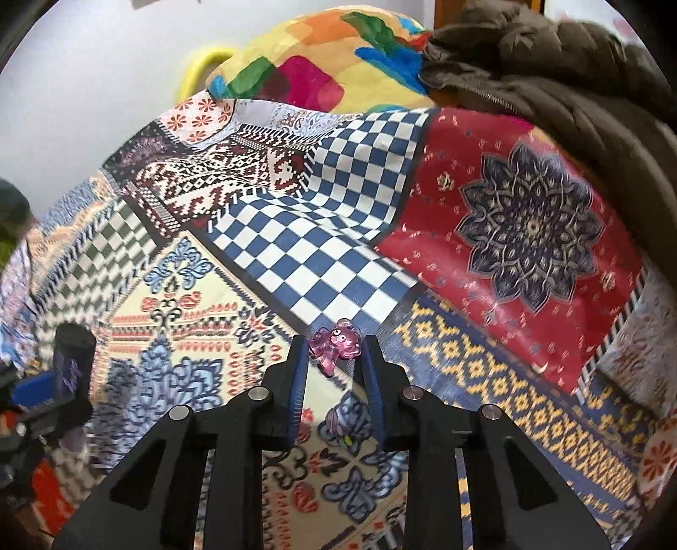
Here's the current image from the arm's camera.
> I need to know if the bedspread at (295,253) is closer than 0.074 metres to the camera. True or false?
False
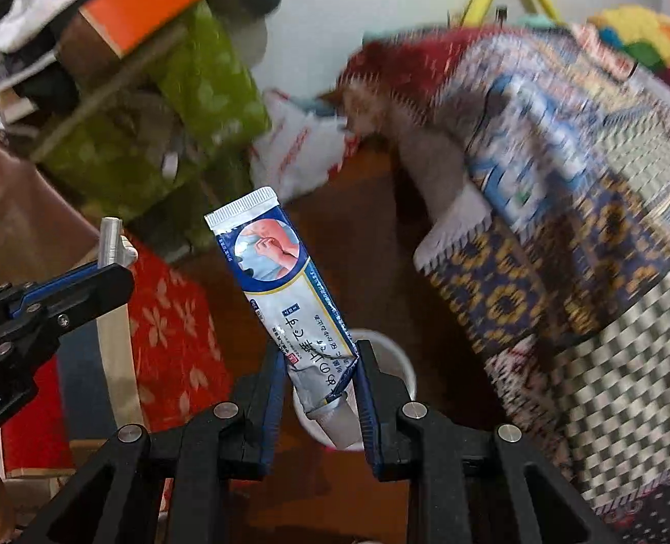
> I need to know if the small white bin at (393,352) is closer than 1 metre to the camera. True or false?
True
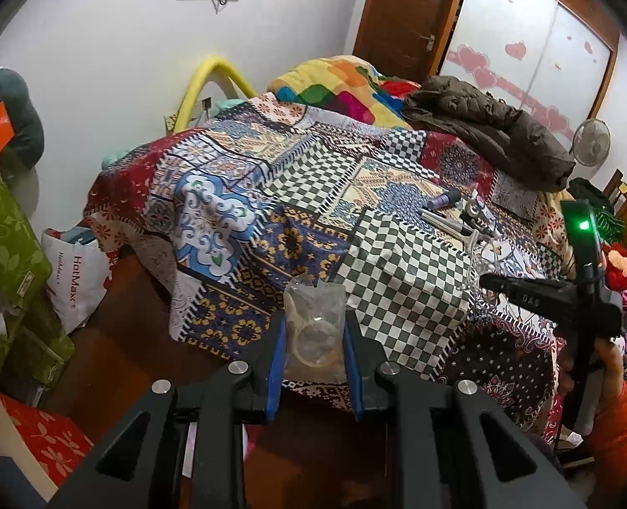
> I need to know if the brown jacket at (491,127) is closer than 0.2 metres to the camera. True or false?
False
